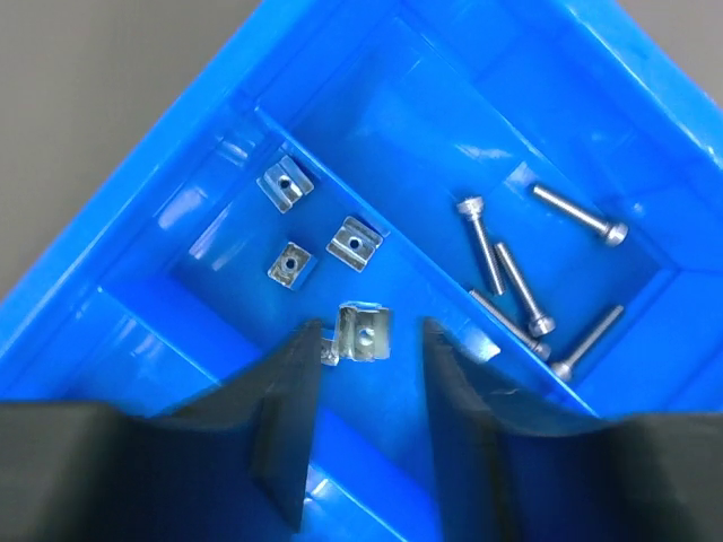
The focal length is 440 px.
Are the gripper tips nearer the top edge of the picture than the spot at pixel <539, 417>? yes
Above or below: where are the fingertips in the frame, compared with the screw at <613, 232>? below
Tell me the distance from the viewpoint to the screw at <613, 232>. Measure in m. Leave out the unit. 0.203
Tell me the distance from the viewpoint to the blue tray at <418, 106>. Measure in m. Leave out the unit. 0.207
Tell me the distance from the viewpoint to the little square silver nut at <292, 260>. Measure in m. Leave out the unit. 0.206
